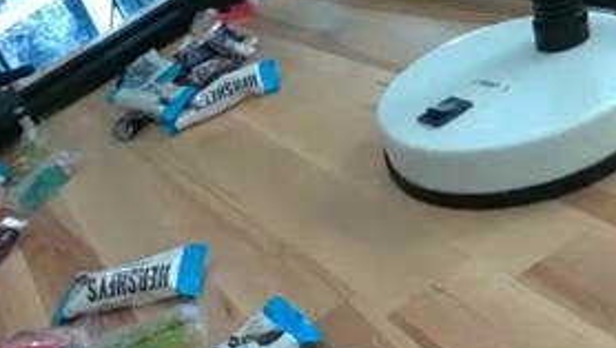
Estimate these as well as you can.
(1) Which sits in front relative to the camera, the point at (269, 213) or the point at (528, 131)?
Solution: the point at (528, 131)
(2) Need depth of the point at (63, 258) from the camera.
Solution: roughly 44.6 cm
(3) Depth reading at the point at (322, 342)?
Solution: roughly 30.6 cm
(4) How much more distant than the point at (575, 193) is the point at (391, 98)?
Solution: roughly 6.1 cm
(5) I'd like the distance from the camera to the point at (548, 147).
Solution: roughly 32.8 cm
(6) how far the point at (391, 98) from the point at (548, 147)
Solution: roughly 9.4 cm
